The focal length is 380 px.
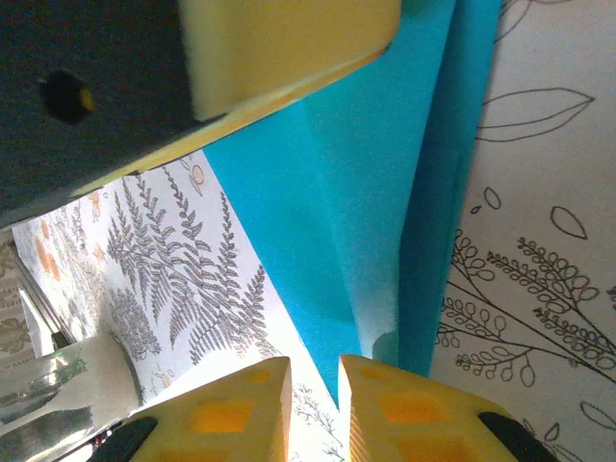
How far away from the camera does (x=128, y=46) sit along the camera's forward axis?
0.043m

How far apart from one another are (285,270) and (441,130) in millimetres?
59

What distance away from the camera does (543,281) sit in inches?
2.75

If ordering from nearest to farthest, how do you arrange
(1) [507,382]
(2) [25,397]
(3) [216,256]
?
(1) [507,382] < (3) [216,256] < (2) [25,397]

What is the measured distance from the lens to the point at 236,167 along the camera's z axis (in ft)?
0.369

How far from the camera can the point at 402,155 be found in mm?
79

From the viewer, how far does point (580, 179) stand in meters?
0.062

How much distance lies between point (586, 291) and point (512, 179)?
0.077ft

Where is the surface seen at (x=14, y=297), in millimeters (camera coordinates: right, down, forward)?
(-463, 105, 581)

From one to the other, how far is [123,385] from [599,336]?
0.277 m

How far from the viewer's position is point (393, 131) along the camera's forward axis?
7.8cm

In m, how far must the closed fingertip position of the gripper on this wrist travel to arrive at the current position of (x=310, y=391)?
0.040

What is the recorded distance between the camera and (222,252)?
145 mm

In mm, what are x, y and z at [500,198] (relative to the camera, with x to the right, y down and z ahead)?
(36, -6, 72)

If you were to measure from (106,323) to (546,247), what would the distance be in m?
0.301

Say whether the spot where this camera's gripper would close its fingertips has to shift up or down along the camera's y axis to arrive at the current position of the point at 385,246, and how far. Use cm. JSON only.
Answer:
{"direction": "up", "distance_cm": 3.2}

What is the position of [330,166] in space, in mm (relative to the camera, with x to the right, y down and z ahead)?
(5, -15, 86)

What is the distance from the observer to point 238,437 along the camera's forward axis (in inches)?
2.28

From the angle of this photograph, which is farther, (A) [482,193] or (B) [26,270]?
(B) [26,270]

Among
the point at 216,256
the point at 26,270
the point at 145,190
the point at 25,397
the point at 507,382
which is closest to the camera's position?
the point at 507,382

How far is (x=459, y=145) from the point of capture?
7.3cm

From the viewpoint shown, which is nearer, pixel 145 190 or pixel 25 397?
pixel 145 190

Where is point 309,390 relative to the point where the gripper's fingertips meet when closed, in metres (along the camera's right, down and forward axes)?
(-0.002, 0.019, 0.035)

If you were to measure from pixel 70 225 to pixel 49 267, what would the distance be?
0.134 metres

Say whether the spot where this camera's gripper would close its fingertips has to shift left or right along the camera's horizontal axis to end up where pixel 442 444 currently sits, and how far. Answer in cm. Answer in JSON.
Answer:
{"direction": "right", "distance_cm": 1.9}

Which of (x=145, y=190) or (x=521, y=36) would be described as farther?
(x=145, y=190)
